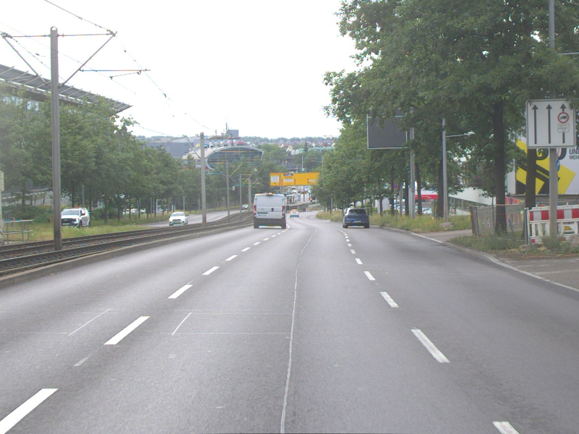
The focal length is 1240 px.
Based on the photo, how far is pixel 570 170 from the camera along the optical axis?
74.6 meters

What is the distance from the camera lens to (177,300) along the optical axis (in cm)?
1819

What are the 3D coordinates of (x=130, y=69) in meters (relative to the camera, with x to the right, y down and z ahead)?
(-5.32, -4.89, 41.47)

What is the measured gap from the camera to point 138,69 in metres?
41.5

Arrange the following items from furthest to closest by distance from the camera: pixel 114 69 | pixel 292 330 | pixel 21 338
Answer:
1. pixel 114 69
2. pixel 292 330
3. pixel 21 338

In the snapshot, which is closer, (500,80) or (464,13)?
(500,80)

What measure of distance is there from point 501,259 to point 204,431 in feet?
77.7

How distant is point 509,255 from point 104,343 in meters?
19.8

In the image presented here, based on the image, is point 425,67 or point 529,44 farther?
point 425,67

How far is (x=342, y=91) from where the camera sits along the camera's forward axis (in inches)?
2588

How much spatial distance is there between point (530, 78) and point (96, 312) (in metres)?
24.1

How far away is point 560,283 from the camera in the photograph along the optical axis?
2253 centimetres

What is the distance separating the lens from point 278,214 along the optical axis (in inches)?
3102

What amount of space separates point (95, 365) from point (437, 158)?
219 feet

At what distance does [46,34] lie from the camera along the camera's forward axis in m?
41.6

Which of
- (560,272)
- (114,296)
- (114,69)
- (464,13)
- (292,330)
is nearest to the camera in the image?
(292,330)

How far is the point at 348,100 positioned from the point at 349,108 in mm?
584

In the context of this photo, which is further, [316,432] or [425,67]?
[425,67]

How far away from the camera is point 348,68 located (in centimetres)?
6340

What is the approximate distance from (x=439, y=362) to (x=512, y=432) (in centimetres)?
327

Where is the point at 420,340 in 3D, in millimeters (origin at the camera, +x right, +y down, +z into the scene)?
(1422, 1330, 13439)

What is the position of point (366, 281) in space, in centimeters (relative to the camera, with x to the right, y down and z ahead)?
(141, 117, 2275)

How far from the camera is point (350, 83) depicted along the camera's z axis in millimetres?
64383
